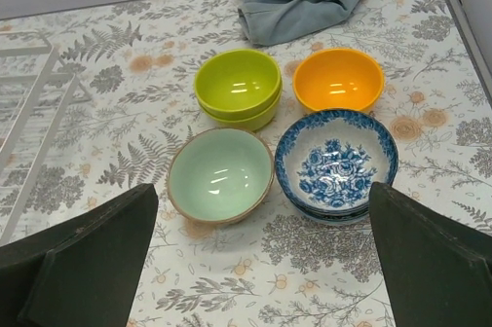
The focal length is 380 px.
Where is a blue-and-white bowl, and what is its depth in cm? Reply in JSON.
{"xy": [335, 152], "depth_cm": 42.4}
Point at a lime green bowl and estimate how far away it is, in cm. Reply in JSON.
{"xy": [238, 84], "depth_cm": 52.3}
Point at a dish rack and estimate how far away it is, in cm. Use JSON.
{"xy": [13, 98], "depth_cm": 63.5}
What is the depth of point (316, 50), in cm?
59.0
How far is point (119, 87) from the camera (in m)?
0.610
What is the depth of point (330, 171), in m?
0.419
